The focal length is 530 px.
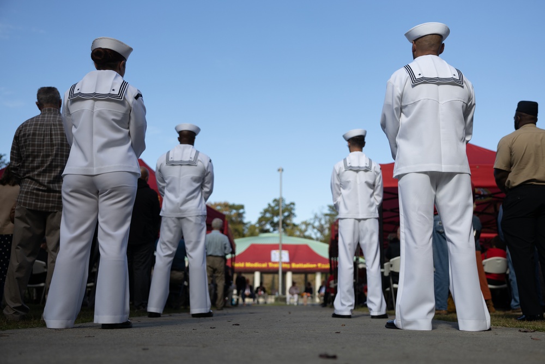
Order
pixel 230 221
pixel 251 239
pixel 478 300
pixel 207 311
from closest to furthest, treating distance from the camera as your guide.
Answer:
pixel 478 300, pixel 207 311, pixel 251 239, pixel 230 221

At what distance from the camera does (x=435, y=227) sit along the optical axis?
27.6 ft

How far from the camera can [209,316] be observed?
22.5 ft

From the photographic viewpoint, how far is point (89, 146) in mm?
4293

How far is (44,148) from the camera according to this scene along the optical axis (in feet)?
18.5

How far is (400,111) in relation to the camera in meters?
4.48

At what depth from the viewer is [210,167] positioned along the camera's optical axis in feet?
24.6

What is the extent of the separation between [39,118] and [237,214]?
59831mm

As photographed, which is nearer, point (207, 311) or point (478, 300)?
point (478, 300)

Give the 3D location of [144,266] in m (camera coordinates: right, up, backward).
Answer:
(-2.12, -1.39, -8.78)

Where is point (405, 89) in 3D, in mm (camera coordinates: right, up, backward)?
(1102, 769, -4391)

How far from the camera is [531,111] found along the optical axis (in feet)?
18.9

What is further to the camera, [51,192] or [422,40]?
[51,192]

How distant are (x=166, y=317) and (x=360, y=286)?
26.2 feet

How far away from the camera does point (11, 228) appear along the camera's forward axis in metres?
6.25

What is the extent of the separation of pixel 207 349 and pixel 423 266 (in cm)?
212

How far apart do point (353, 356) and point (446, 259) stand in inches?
248

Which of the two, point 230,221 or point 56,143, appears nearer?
point 56,143

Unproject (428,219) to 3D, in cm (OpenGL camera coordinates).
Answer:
(124, -29, -419)

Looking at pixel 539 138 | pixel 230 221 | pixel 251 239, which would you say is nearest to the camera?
pixel 539 138

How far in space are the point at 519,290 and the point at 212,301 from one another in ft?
32.6

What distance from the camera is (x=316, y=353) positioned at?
7.94 feet

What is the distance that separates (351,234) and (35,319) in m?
3.93
